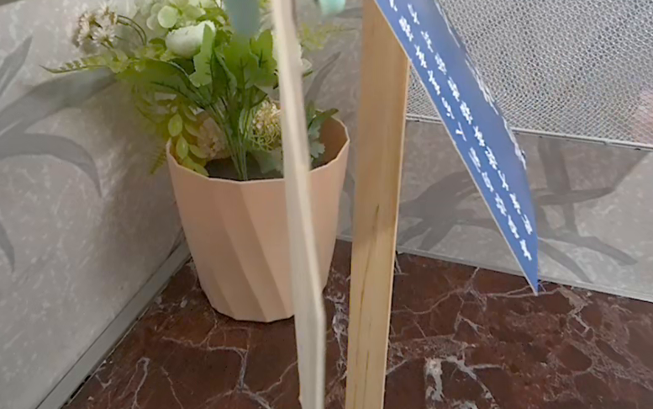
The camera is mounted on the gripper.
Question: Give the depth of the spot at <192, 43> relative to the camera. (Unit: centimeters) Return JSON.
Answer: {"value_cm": 52.2}

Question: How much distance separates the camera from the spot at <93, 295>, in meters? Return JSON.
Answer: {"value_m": 0.645}

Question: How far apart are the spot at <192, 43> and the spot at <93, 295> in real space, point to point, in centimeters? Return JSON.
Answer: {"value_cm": 29.9}

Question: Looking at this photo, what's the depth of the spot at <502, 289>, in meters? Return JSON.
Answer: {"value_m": 0.708}

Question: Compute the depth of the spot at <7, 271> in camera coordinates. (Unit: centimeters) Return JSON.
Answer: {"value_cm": 52.1}

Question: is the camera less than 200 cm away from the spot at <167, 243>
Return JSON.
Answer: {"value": true}

